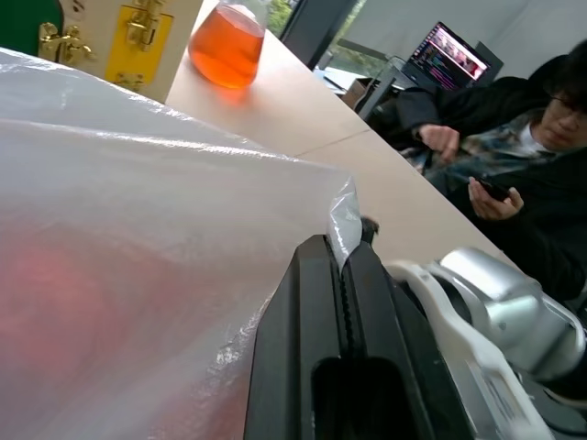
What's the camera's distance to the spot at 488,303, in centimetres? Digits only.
20.5

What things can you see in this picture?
I can see a translucent plastic bag or sheet, a black gripper, a flask of orange liquid, a board with brass latches, a table, a laptop and a person holding a phone.

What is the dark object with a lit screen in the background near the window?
A laptop

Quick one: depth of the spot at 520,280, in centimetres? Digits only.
21.8

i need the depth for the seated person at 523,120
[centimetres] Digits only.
90.8

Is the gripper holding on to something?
Yes, the gripper is pinching the edge of a clear plastic bag or sheet.

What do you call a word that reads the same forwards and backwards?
A palindrome

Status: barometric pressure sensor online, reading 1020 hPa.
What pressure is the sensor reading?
The sensor is reading 1020 hPa.

